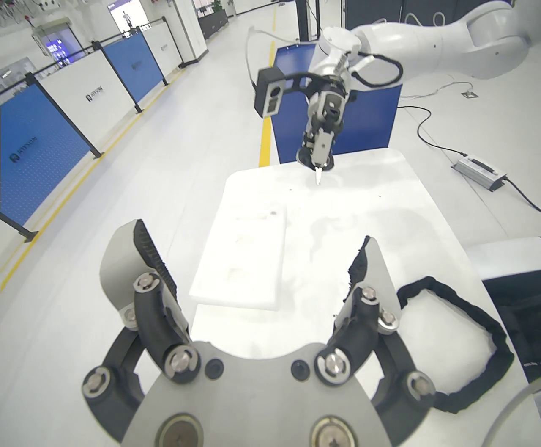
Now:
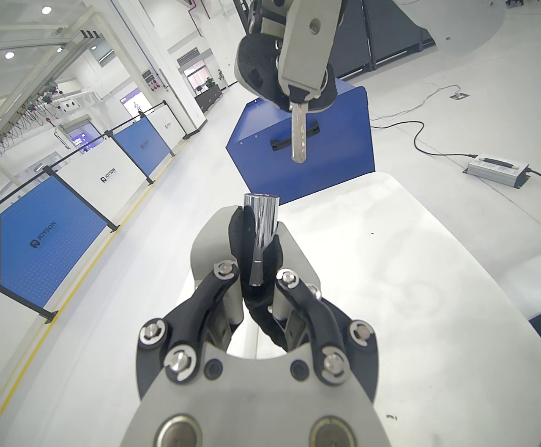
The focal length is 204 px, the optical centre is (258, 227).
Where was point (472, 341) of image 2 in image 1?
[436, 273]
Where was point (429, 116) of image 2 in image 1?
[438, 107]
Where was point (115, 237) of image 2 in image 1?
[99, 165]
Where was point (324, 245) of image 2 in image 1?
[340, 199]
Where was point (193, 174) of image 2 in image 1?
[190, 111]
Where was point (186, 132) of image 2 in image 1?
[183, 59]
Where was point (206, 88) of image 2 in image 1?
[211, 11]
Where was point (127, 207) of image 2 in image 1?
[111, 134]
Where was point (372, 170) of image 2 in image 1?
[386, 146]
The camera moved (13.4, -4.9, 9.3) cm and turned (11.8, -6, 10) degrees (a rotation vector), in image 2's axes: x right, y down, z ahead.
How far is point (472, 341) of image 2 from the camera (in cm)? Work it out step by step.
In image 1: (436, 273)
Lens distortion: too large to triangulate
Estimated depth ≈ 23.9 cm
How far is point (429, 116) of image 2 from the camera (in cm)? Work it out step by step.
In image 1: (438, 107)
Lens distortion: too large to triangulate
Estimated depth ≈ 167.3 cm
